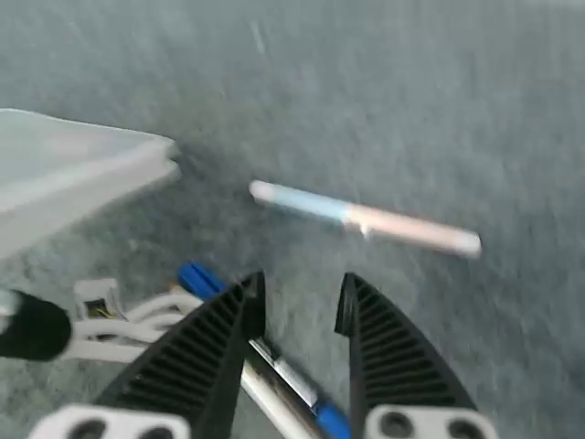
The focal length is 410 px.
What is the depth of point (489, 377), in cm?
22.6
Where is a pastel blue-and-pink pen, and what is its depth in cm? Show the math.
Location: (366, 219)
Opposite edges: (250, 193), (481, 249)
Span in pixels = √((481 - 250)² + (249 - 193)²) = 238 px
Real span ≈ 14.9 cm
Distance from the camera = focal length × real span / span in pixels = 410 × 14.9 / 238 = 25.7 cm
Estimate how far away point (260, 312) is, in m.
0.119
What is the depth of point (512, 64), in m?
0.304
